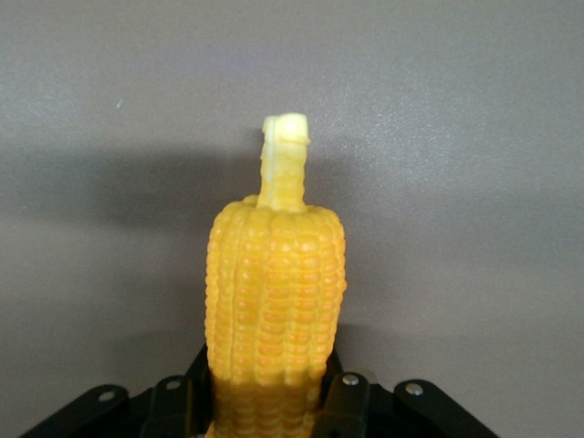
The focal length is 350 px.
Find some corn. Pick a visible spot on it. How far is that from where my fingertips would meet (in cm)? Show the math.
Where the fingertips would meet: at (271, 349), depth ~ 16.4 cm
Corn: at (276, 285), depth ~ 10.9 cm
Ahead = object depth - fingertip depth = 10.9 - 16.4 = -5.5 cm
Right of the fingertips ~ 0.5 cm
Down from the fingertips ~ -4.0 cm
Straight-line distance = sqrt(ahead**2 + right**2 + down**2) = sqrt((-5.5)**2 + 0.5**2 + (-4.0)**2) = 6.8 cm
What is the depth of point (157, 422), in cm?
8.8
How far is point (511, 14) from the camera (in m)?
0.13
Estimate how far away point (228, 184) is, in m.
0.14
